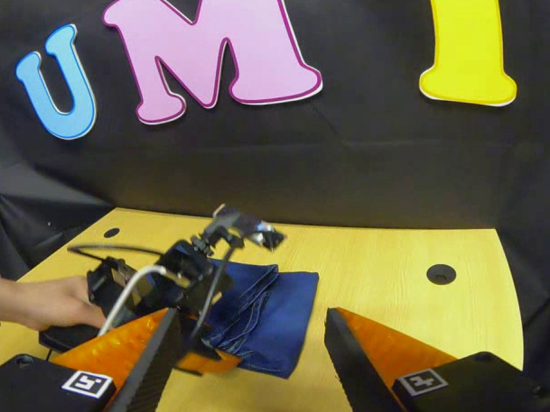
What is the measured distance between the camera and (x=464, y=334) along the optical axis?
0.318m

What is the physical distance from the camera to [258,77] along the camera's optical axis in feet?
1.345

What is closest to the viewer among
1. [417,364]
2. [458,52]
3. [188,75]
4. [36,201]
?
[417,364]

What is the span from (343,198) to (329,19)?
0.359 metres

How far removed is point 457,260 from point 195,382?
49.2 cm

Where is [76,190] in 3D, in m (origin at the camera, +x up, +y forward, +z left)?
(0.054, 0.868, 0.714)

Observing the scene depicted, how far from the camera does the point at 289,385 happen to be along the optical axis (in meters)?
0.321

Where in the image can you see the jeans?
(268,309)

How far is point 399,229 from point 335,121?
0.950 feet

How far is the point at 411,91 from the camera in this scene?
0.359 metres

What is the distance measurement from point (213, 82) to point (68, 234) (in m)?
0.959

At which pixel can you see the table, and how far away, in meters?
(385, 282), 0.457 meters

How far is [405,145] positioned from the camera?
1.382ft

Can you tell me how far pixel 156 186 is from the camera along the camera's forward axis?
684 millimetres

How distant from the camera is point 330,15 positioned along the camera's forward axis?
0.318 meters

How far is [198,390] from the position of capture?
1.059ft

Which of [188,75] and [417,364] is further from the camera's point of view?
[188,75]

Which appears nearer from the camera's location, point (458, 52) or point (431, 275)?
point (458, 52)

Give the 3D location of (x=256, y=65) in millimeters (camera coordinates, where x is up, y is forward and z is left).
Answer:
(246, 398, 24)
